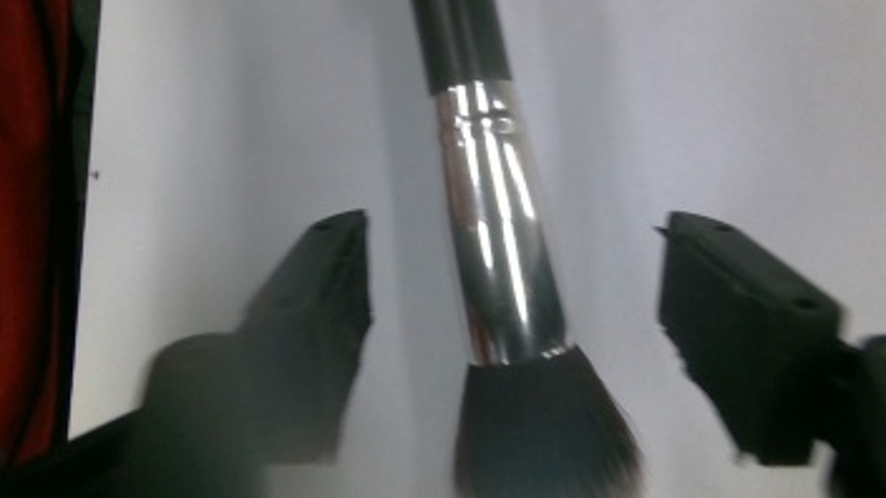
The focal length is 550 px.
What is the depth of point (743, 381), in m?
0.075
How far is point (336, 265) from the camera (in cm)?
8.1
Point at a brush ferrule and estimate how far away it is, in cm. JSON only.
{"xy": [517, 333], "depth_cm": 9.3}
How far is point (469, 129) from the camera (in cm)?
9.6
